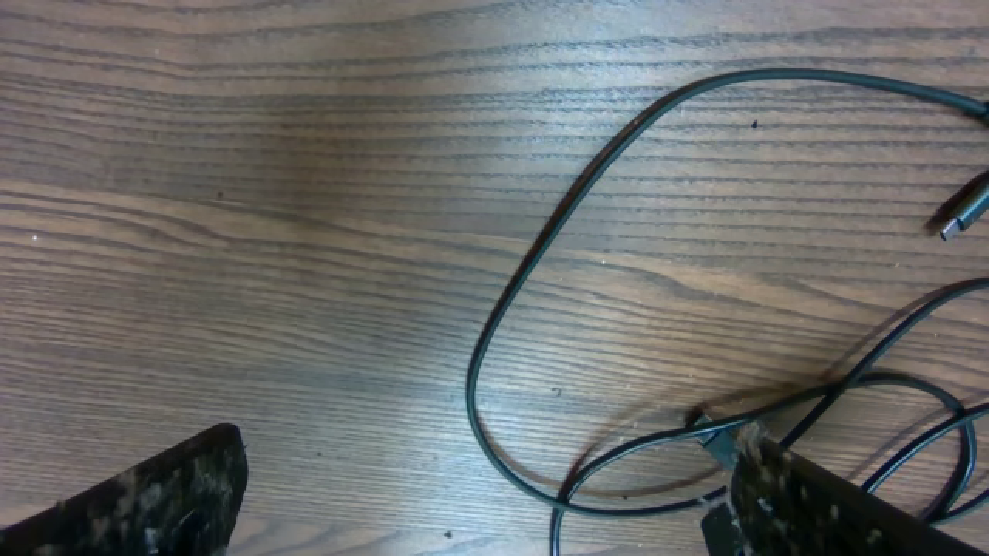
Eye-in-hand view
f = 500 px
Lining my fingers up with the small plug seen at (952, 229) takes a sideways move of 8 inches right.
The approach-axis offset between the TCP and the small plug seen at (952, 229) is 5 inches.
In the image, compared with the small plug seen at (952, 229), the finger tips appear lower.
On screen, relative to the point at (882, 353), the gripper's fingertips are lower.
